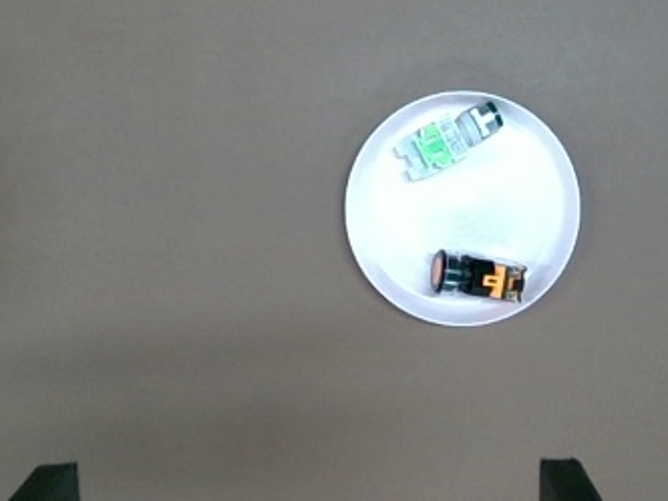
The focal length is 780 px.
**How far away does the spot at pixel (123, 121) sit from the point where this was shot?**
Depth: 0.630 m.

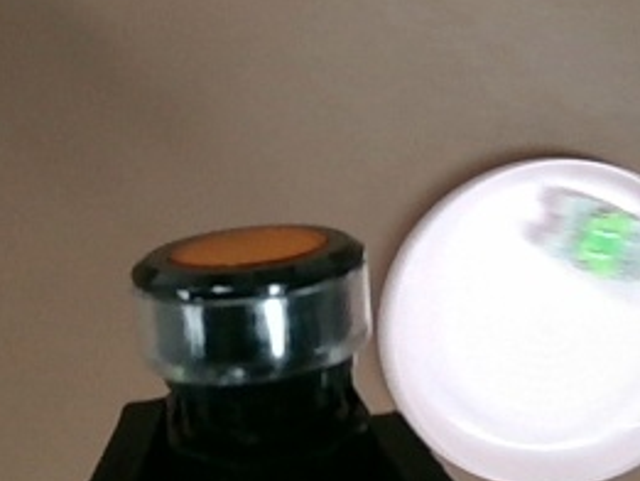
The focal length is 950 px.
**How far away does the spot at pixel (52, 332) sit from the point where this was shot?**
Depth: 0.526 m.

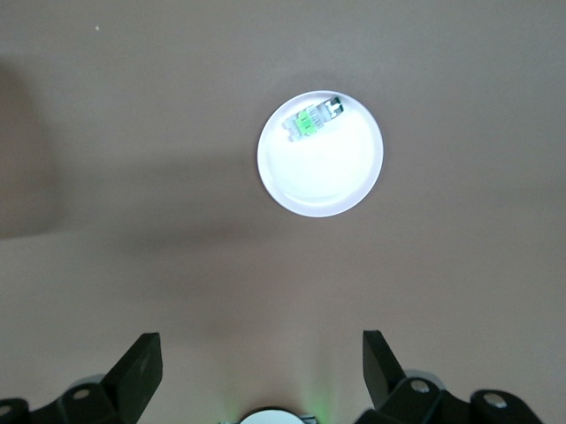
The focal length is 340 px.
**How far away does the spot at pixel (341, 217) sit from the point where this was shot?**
Depth: 0.548 m.

